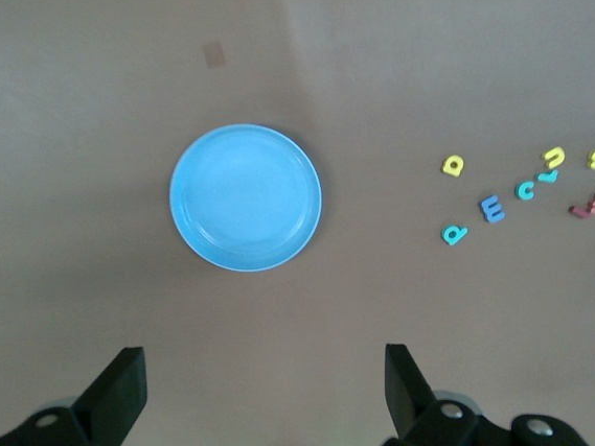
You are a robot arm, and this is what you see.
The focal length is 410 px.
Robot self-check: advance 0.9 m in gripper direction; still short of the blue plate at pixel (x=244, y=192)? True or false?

False.

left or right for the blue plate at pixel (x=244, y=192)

Left.

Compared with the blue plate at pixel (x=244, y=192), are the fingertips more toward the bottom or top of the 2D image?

Bottom.

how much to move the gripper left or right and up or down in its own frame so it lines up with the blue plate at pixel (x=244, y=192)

0.056 m left / 0.038 m up.

